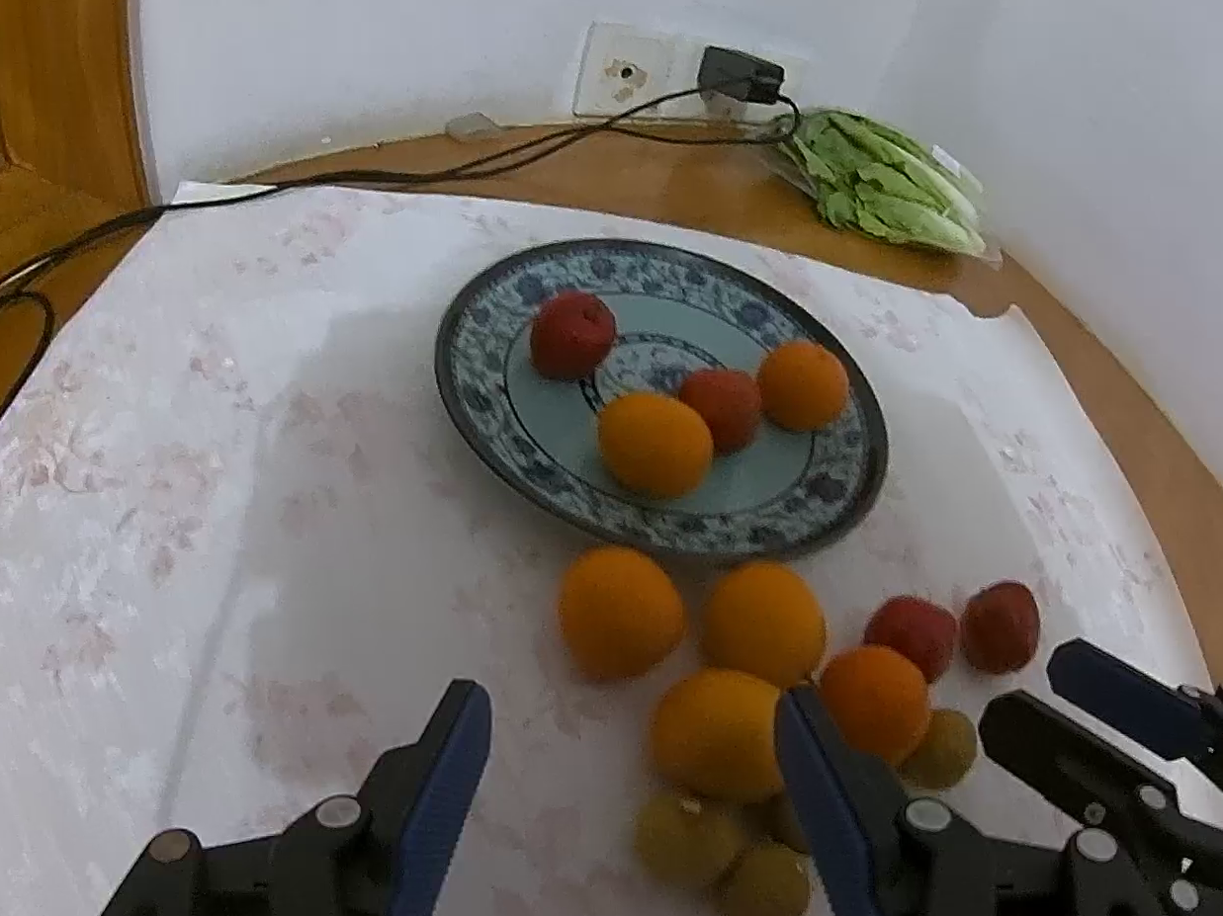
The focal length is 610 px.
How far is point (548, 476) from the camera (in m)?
0.188
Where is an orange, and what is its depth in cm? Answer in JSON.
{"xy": [623, 620], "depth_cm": 14.8}
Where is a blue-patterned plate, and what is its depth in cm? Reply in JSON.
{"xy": [788, 494], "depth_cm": 21.2}
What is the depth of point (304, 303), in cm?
22.1
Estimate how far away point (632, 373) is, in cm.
23.1
